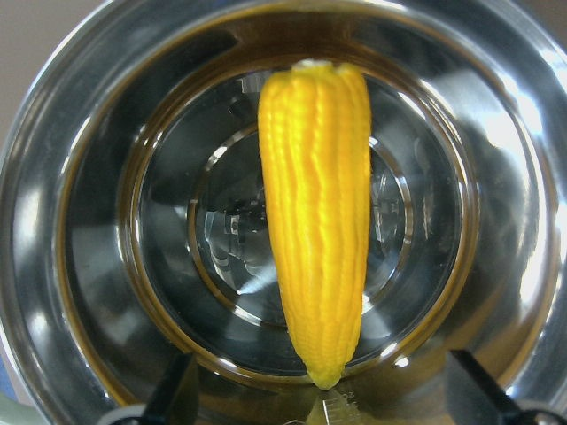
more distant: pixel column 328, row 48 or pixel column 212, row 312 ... pixel column 212, row 312
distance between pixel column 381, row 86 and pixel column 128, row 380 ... 188 mm
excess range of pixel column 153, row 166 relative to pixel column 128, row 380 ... 35 mm
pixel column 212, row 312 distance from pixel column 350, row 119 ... 143 mm
